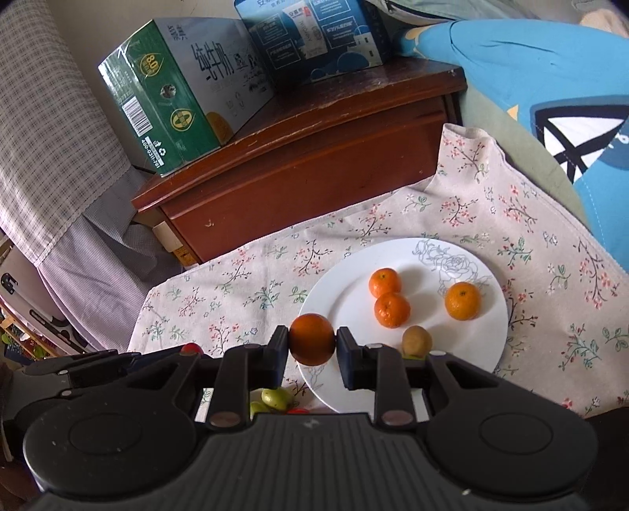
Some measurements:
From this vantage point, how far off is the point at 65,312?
The point at 65,312 appears at a camera distance of 56.9 centimetres.

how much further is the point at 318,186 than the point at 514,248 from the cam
Along the optical axis, the point at 318,186 is offset behind the point at 514,248 by 13.5 centimetres.

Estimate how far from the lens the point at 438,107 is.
The range from the camera to the point at 438,107 is 30.8 centimetres.

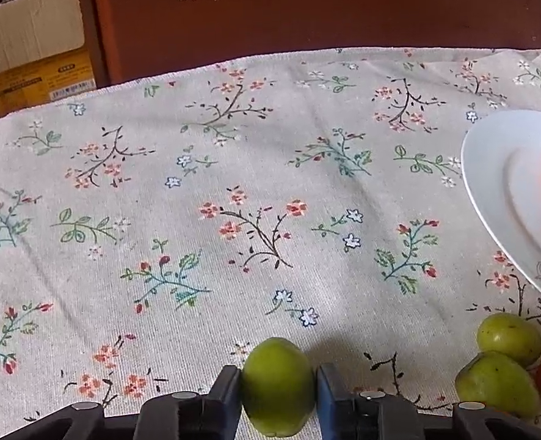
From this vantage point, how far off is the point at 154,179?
The point at 154,179 appears at a camera distance of 25.7 centimetres.

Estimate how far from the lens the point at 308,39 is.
The range from the camera to the point at 308,39 is 33.4 centimetres.

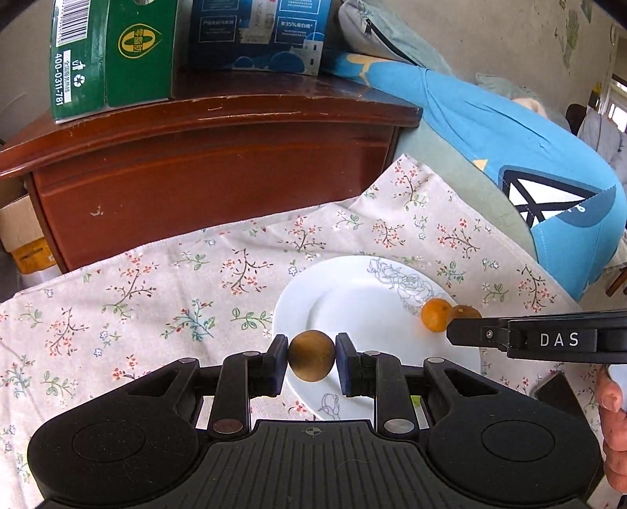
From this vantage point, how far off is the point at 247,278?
The point at 247,278 appears at a camera distance of 29.4 centimetres.

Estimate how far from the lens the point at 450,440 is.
The range from the camera to the point at 450,440 is 5.2 centimetres.

